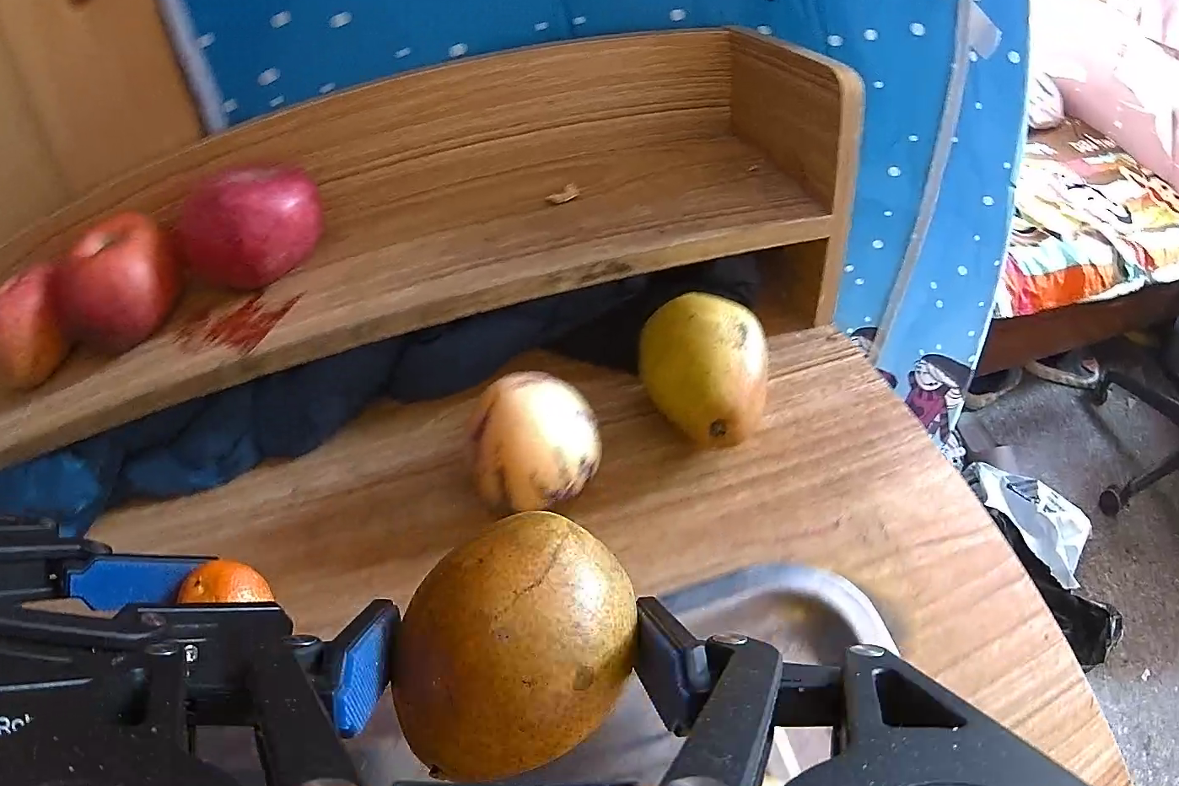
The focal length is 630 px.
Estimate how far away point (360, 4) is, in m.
0.240
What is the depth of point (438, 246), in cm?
27.7
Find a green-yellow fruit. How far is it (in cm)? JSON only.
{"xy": [702, 349], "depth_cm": 23.4}
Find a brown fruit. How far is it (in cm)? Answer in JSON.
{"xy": [514, 650], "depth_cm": 11.3}
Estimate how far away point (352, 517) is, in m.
0.269
